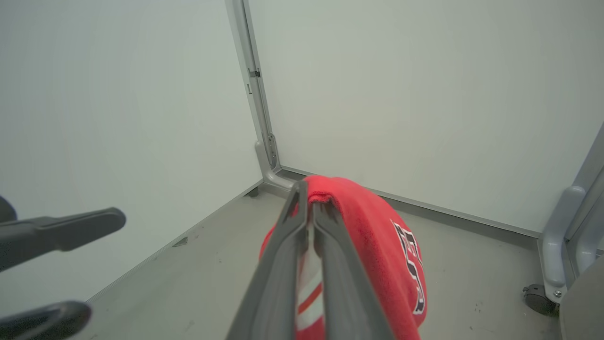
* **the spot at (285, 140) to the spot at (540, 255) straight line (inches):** 35.1
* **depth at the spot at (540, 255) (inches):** 22.2
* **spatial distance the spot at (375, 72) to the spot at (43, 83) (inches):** 30.7
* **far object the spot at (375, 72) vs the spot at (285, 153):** spot at (285, 153)
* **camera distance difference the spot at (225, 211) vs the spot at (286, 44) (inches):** 7.7
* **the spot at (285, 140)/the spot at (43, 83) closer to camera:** spot at (43, 83)
